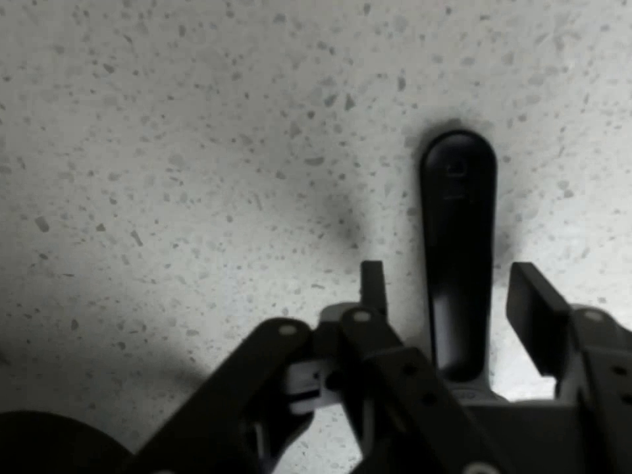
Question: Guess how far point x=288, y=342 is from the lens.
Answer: 0.113 m.

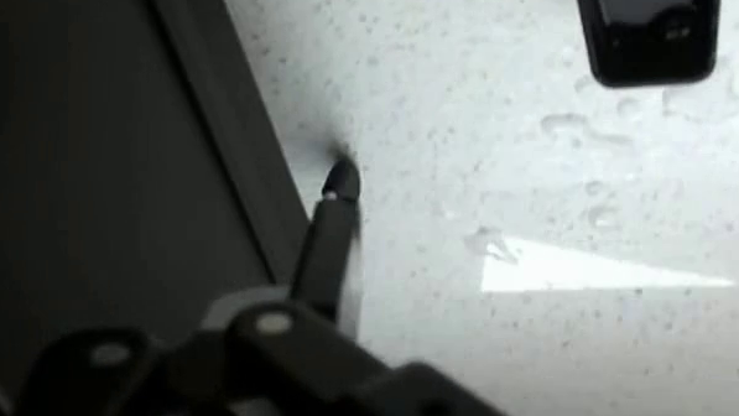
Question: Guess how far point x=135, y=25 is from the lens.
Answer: 0.217 m.

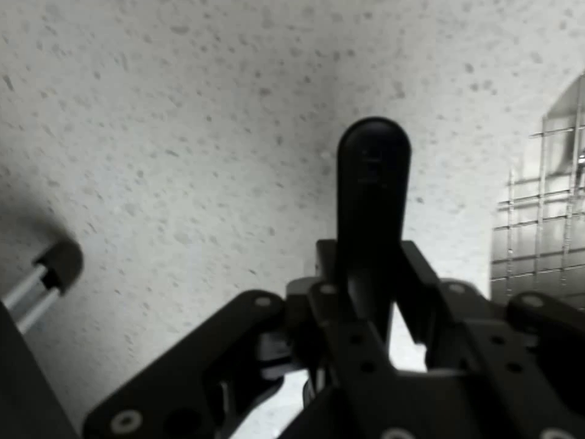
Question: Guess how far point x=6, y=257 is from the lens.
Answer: 0.202 m.

